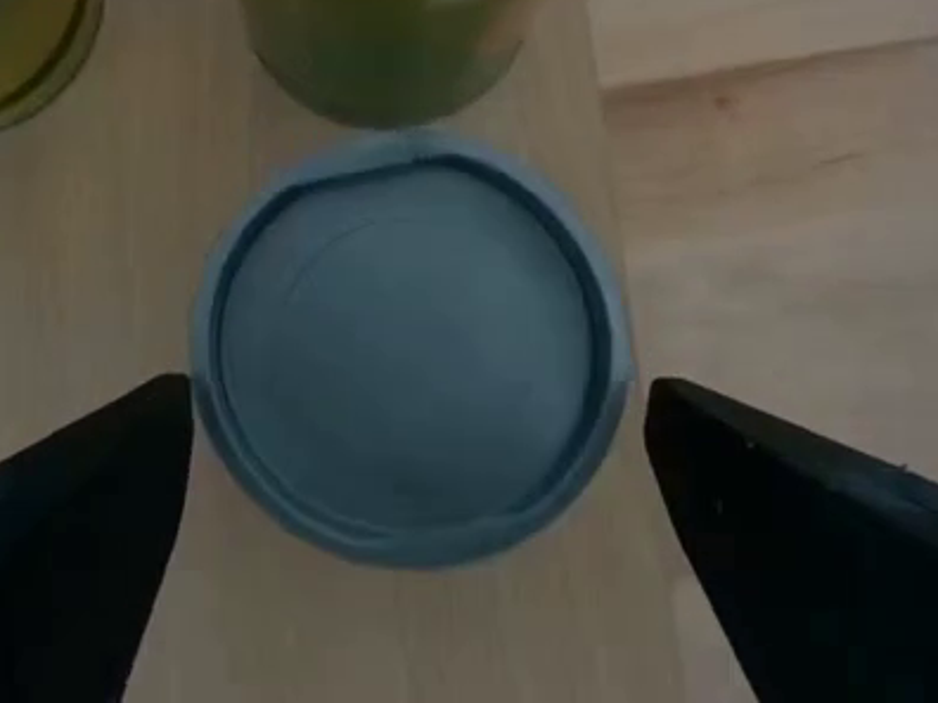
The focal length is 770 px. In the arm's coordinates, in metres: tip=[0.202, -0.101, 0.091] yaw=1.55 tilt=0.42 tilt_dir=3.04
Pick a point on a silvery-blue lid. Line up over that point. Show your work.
Silvery-blue lid: at (410, 353)
Spot straight below the gripper: (427, 415)
Offset right in the picture ≈ -0.002 m
Offset up in the picture ≈ 0.009 m
Picture right, in the arm's axes = (cos(yaw), sin(yaw)) = (cos(1.55), sin(1.55)) = (0.021, 1.000)
Picture up, in the arm's axes = (-sin(yaw), cos(yaw)) = (-1.000, 0.021)
Move = offset right × picture right + offset up × picture up = -0.002 × (0.021, 1.000) + 0.009 × (-1.000, 0.021) = (-0.009, -0.002) m
Goal = tip + move = (0.202, -0.101) + (-0.009, -0.002) = (0.193, -0.103) m
Length of the move = √((-0.009)² + (-0.002)²) = 0.009 m
Lined up before moving (within 0.02 m)? 0.009 < 0.02, so yes
